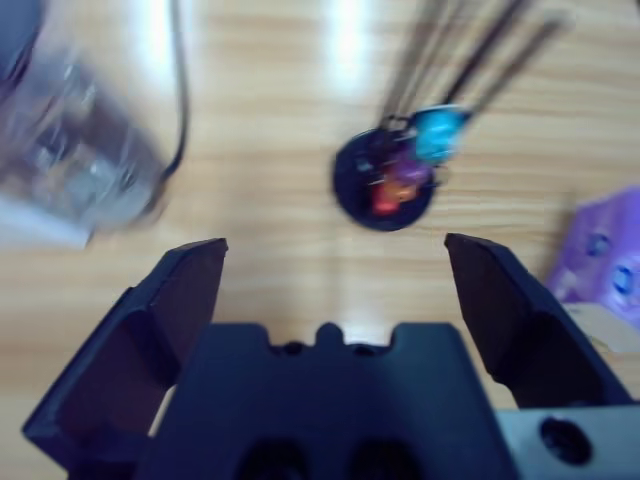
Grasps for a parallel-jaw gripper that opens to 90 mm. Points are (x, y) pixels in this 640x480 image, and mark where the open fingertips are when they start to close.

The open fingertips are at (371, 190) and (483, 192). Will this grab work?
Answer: No

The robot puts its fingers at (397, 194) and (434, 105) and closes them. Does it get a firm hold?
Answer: Yes

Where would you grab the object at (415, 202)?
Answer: [[393, 102], [457, 188]]

